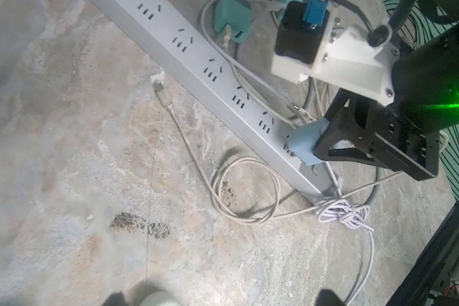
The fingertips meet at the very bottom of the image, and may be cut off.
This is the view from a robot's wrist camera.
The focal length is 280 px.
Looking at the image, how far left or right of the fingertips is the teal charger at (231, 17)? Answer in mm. right: 12
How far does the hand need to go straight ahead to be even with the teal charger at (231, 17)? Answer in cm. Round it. 30
